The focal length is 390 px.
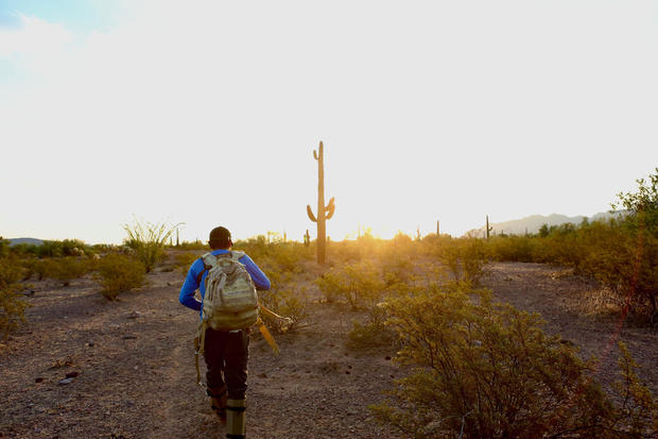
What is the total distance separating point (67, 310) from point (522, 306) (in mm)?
10070

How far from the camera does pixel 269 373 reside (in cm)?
518

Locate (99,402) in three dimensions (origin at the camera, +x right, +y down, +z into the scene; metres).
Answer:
(-2.58, 2.05, 4.38)

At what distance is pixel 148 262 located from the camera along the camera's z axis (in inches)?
605

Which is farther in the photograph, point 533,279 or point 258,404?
point 533,279

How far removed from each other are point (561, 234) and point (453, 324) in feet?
63.6

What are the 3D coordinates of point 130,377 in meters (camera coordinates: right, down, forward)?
(-2.60, 2.06, 5.09)

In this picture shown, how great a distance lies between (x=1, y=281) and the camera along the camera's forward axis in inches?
313

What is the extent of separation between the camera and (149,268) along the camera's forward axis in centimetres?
1538

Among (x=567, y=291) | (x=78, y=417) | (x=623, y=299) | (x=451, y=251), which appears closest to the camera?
(x=78, y=417)

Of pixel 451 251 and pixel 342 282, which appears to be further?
pixel 451 251

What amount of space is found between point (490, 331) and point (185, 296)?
253 cm

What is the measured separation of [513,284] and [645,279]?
14.0ft

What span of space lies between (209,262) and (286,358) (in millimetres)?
2839

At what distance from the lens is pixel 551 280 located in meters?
11.2

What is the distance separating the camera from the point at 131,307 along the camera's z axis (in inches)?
370

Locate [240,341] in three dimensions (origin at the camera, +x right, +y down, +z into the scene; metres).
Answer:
(-0.74, 1.02, 3.25)

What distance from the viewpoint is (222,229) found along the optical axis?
3.49 m

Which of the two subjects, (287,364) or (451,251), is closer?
(287,364)

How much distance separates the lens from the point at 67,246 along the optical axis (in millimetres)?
25234

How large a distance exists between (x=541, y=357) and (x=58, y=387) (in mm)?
5369

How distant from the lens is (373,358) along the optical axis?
5.41 metres

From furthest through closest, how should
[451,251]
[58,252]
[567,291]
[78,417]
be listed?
[58,252]
[451,251]
[567,291]
[78,417]
